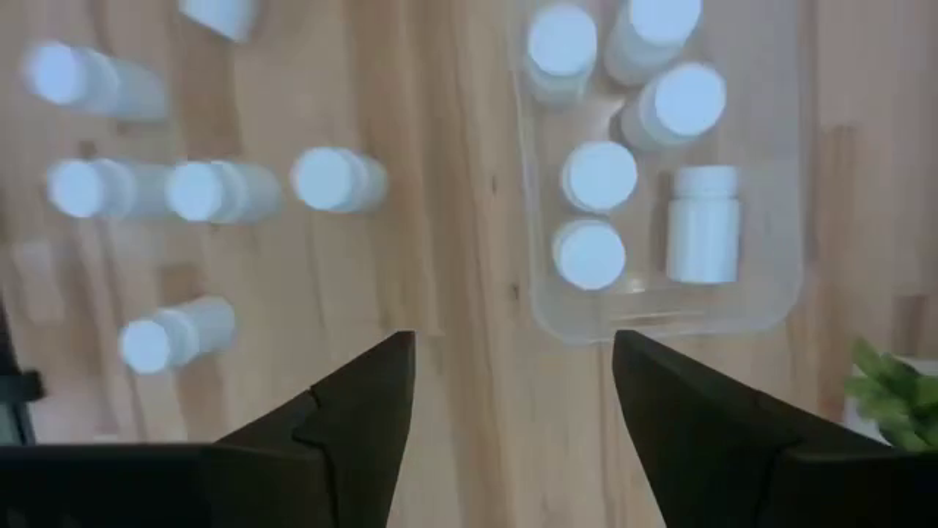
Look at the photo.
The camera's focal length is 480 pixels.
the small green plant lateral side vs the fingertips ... right
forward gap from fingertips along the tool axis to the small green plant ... 0.101 meters
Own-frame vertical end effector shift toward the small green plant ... down
